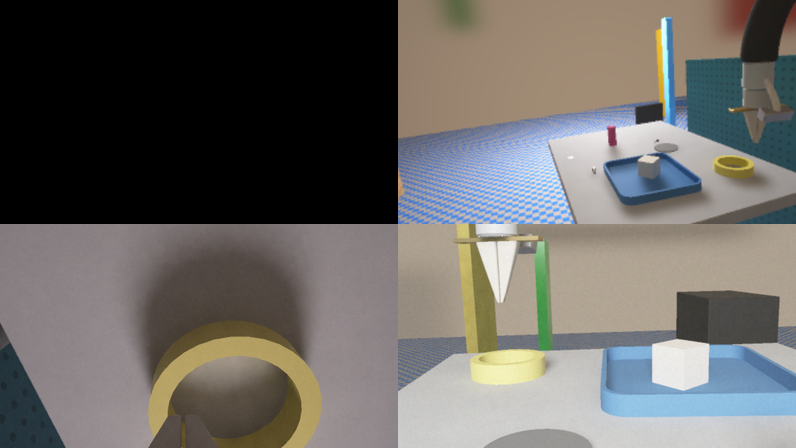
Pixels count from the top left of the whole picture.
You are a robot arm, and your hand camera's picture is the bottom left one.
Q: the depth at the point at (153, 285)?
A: 167 mm
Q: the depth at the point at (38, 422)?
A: 437 mm
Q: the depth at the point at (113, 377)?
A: 188 mm
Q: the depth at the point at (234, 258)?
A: 163 mm
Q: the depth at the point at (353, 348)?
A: 188 mm
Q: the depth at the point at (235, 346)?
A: 157 mm
